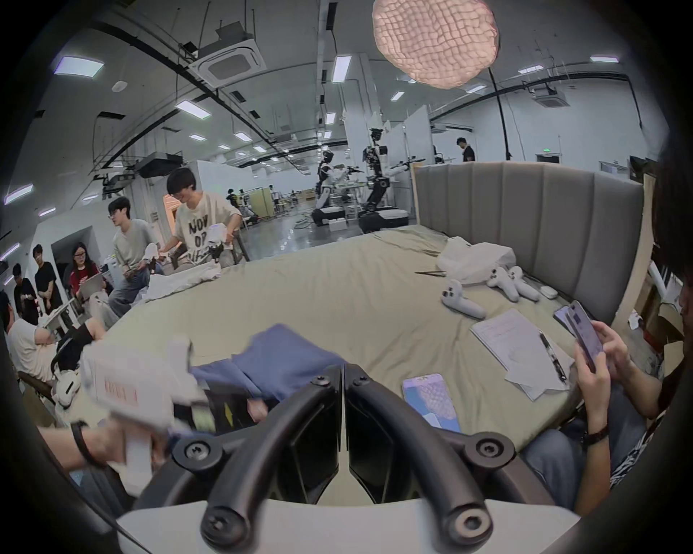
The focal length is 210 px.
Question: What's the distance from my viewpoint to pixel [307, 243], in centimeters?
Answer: Pixel [307, 243] sits about 320.2 centimeters away.

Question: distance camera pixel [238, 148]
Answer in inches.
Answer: Maybe 235.1 inches.

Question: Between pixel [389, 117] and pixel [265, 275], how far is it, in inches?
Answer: About 309.7 inches apart.

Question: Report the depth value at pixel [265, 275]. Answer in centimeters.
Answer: Maybe 86.5 centimeters.

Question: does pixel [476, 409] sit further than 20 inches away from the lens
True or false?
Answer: False.

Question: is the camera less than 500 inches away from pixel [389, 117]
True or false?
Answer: True.

